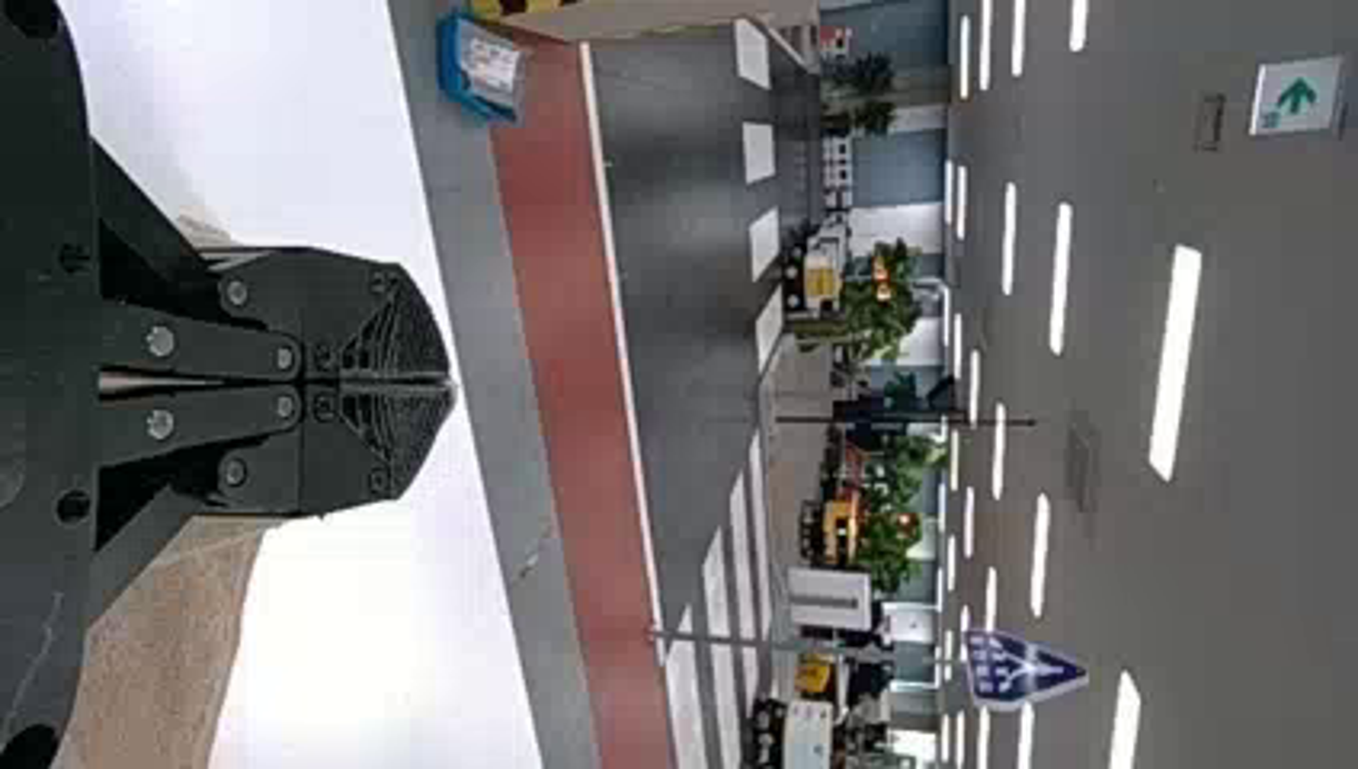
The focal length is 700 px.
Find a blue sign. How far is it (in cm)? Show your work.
Position in the image: (1020, 671)
Endpoints: (972, 671), (1087, 671)
Size in pixels = 1087 − 972 = 115 px
Actual size ≈ 48.4 cm
Depth = focal length × actual size ÷ size in pixels = 700 × 48.4 ÷ 115 = 294.6 cm
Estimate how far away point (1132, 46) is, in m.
4.242
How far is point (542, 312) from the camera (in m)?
2.474
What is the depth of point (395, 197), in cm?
51.7
